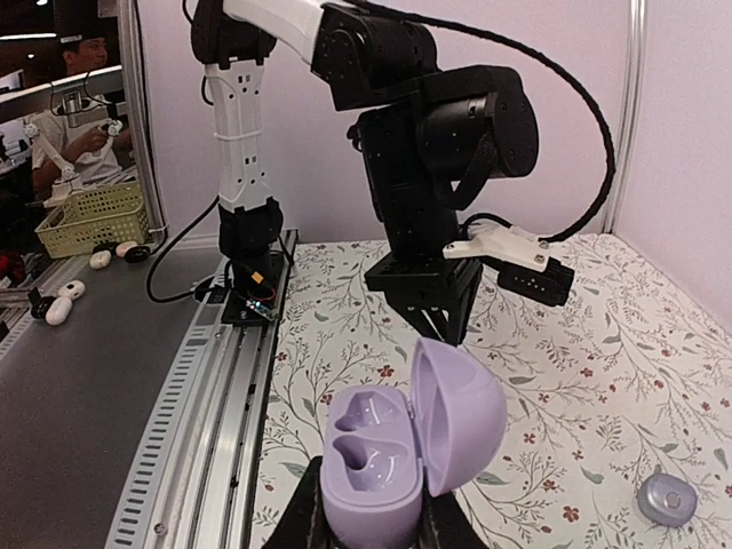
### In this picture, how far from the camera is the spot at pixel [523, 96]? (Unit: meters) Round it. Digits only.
0.21

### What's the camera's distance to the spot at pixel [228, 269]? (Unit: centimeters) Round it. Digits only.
57

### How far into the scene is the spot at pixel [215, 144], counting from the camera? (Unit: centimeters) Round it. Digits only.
68

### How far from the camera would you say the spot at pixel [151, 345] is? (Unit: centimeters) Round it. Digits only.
47

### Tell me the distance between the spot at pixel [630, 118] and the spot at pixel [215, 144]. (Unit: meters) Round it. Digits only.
0.88

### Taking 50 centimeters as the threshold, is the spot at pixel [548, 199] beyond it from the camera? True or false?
true

